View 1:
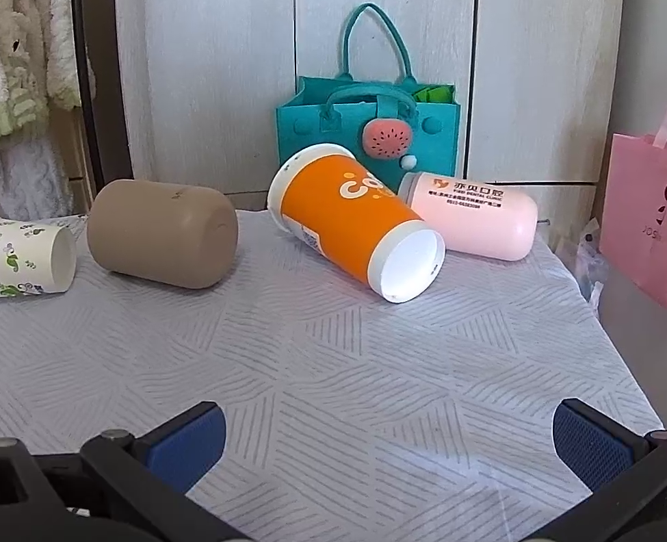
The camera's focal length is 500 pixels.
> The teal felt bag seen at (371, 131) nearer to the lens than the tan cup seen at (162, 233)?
no
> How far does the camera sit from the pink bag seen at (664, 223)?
It's about 74.1 centimeters away.
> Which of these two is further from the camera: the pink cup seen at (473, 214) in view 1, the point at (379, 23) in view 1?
The point at (379, 23) in view 1 is deeper.
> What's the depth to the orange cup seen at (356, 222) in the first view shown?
35.9 centimeters.
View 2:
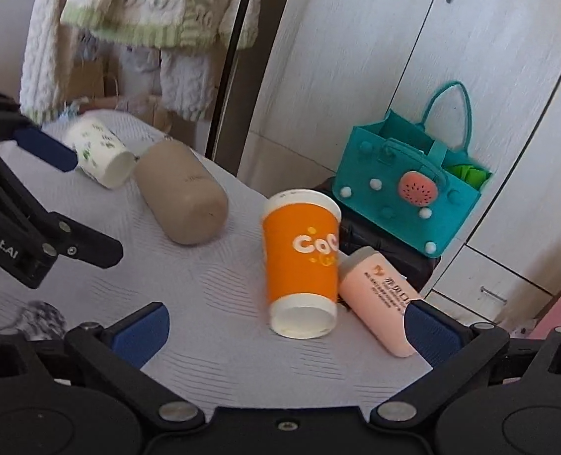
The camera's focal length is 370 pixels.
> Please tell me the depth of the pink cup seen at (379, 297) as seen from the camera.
It's about 34.9 centimeters away.
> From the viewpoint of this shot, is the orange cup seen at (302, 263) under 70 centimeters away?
yes
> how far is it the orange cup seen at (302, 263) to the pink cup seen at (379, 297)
~8.6 centimeters
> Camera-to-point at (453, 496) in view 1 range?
That's 22.1 centimeters.
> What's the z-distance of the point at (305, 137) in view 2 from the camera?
100.9 centimeters or so.
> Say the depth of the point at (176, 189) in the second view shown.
About 36.0 centimeters.
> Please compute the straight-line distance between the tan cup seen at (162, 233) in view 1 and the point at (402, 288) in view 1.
Best guess: 17.7 centimeters.
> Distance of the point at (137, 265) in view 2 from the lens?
The depth is 35.2 centimeters.
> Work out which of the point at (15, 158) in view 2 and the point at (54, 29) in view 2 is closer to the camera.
The point at (15, 158) in view 2 is closer to the camera.
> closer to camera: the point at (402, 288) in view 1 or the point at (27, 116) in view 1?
The closer one is the point at (402, 288) in view 1.
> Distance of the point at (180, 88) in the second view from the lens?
Maybe 107.1 centimeters.
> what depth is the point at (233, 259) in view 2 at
39.8 centimeters or so.
